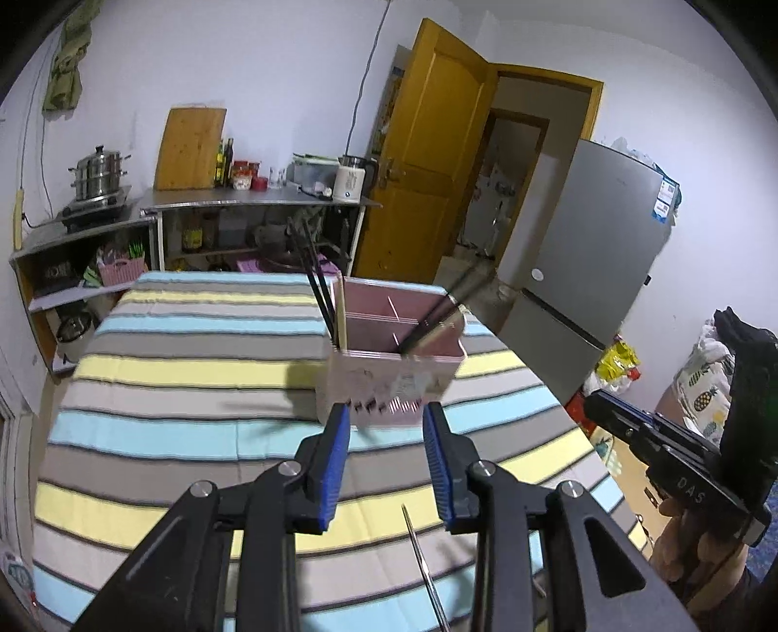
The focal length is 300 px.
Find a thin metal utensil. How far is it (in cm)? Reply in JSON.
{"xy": [417, 549], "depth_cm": 22.5}
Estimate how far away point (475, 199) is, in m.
3.474
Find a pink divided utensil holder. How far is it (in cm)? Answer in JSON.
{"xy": [384, 387], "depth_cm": 30.6}
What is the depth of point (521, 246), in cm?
282.8
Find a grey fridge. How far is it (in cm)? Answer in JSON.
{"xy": [609, 229], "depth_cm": 87.8}
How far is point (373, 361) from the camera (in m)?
0.280
